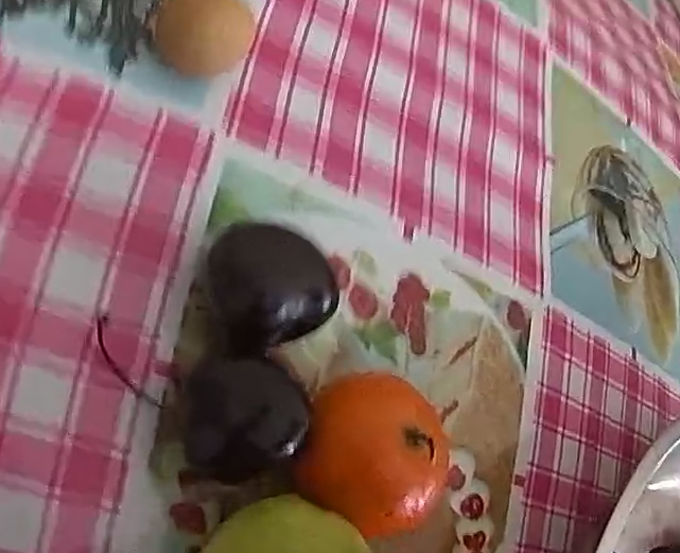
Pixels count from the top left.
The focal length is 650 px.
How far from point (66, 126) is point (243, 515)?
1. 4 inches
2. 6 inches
1. 4 inches

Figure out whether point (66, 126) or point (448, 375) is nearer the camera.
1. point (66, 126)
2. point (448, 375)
1. point (66, 126)

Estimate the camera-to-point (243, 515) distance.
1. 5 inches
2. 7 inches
1. 5 inches

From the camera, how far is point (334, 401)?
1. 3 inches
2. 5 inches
2. 5 inches

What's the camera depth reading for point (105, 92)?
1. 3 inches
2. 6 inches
2. 6 inches

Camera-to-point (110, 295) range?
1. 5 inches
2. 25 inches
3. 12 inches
1. 5 inches

